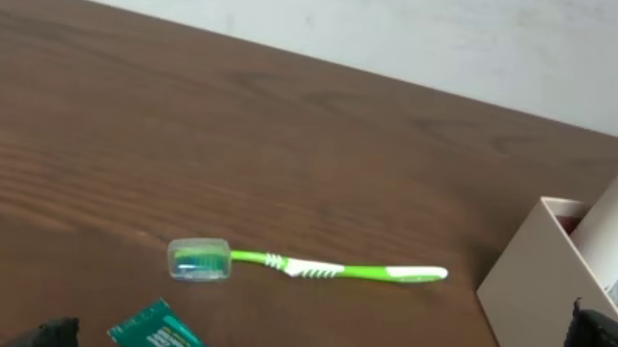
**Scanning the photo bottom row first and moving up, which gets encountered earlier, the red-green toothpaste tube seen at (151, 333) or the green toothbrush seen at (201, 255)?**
the red-green toothpaste tube

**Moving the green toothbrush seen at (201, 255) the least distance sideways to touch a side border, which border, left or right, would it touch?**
left

